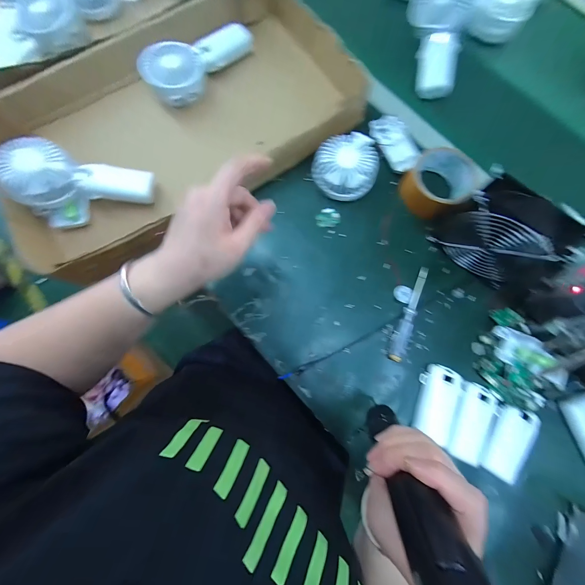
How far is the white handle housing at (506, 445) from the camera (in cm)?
33.7
